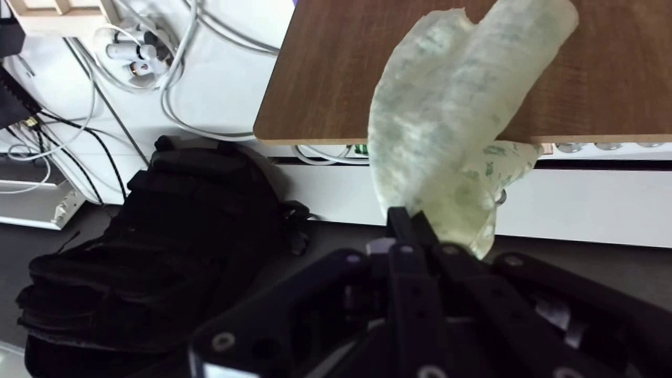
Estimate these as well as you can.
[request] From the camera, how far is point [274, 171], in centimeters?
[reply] It's roughly 79.2 cm from the lens.
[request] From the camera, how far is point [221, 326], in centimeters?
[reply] It's roughly 9.1 cm from the lens.
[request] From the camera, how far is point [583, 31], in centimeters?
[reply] It's roughly 31.8 cm from the lens.
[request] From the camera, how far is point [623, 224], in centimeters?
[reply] It's roughly 61.6 cm from the lens.
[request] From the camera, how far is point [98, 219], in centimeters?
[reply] It's roughly 106.5 cm from the lens.
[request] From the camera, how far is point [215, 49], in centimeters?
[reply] It's roughly 63.2 cm from the lens.
